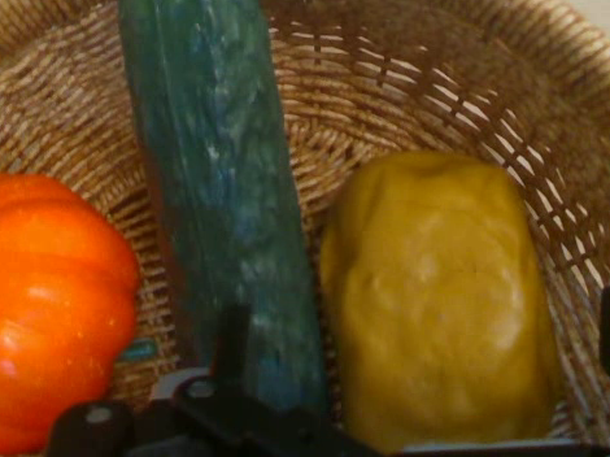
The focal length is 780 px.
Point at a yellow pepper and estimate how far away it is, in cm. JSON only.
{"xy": [435, 294], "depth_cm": 19.2}
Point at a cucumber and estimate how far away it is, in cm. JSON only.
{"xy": [221, 157], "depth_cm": 18.5}
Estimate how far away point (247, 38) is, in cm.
18.6
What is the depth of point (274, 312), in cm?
19.0
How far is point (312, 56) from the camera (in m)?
0.247
